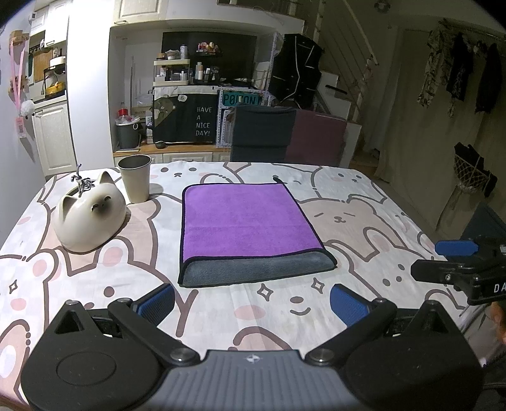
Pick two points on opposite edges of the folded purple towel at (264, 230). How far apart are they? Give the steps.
True size ≈ 30.3 cm
Opposite edges: (180, 237), (313, 227)
Size in pixels = √((313 - 180)² + (237 - 227)²) = 133 px
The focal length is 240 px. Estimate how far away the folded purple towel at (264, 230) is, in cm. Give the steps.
Distance = focal length · true size / size in pixels = 240 · 30.3 / 133 = 54.7 cm
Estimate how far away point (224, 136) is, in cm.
213.7
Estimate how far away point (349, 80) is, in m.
1.956
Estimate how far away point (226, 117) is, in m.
2.016
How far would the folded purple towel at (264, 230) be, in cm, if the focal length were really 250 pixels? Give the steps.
Distance = focal length · true size / size in pixels = 250 · 30.3 / 133 = 57.0 cm
